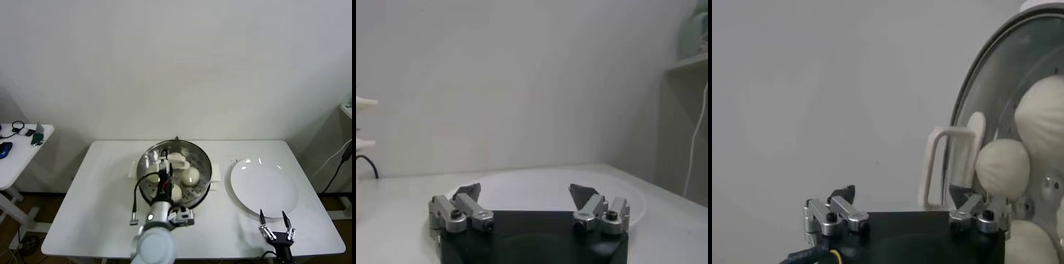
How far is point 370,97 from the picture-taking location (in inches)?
24.48

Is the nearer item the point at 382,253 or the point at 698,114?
the point at 382,253

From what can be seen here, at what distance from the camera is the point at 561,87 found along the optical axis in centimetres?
72.3

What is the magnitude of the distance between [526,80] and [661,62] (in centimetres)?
44.2

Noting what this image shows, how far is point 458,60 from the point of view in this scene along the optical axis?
0.657 meters

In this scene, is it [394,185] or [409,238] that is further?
[394,185]

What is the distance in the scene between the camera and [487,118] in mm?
687

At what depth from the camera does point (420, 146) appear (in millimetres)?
658

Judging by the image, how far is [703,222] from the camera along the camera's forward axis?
337mm

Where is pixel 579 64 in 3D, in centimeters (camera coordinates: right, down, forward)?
(14.2, -20.4, 72.7)

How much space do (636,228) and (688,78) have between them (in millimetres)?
671

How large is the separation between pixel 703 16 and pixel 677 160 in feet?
1.459

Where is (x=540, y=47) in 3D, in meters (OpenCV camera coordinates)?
(0.024, -0.252, 0.699)

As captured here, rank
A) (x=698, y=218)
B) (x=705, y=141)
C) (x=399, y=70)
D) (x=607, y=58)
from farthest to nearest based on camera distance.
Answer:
(x=705, y=141) > (x=607, y=58) > (x=399, y=70) > (x=698, y=218)

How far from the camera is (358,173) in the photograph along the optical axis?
63.1 centimetres

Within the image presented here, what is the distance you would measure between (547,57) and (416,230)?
22.36 inches

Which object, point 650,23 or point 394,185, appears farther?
point 650,23

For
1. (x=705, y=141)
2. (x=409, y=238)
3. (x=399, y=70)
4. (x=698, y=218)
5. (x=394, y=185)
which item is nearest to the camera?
(x=409, y=238)

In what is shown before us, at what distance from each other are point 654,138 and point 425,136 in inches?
28.55

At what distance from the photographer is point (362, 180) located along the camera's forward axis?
0.624 metres

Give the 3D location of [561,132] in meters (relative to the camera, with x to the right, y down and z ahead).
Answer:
(0.089, 0.001, 0.736)

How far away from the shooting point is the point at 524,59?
0.693m

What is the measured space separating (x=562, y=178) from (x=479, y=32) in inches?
18.22
